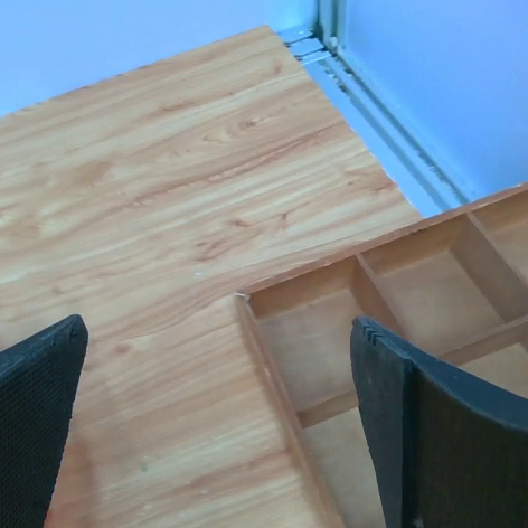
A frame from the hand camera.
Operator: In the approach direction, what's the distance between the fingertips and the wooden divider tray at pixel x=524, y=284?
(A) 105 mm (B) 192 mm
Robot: (A)
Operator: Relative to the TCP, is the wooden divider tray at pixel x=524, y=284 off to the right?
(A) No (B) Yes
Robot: (B)
